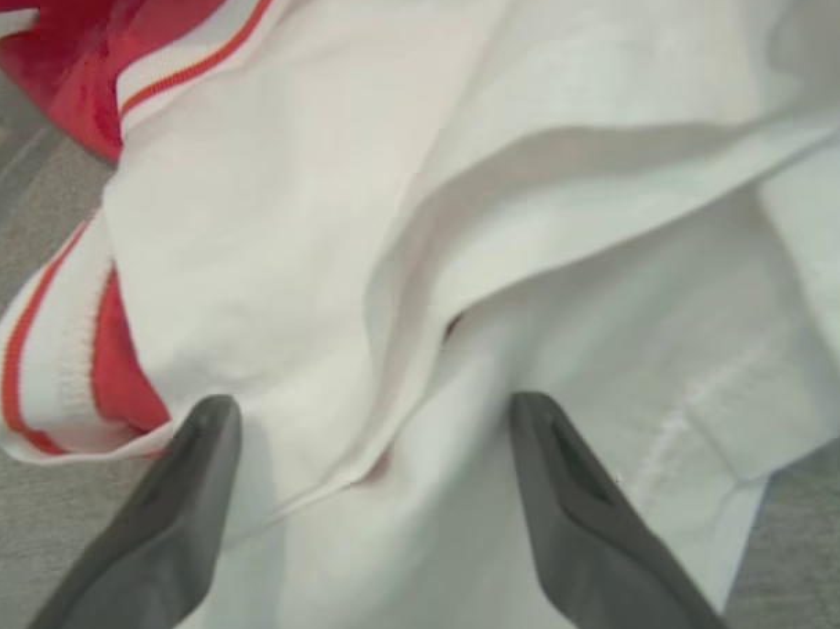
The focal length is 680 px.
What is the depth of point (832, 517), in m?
0.11
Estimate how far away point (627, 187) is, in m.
0.09
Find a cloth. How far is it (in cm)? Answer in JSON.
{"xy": [500, 176], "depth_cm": 9.1}
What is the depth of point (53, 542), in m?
0.16
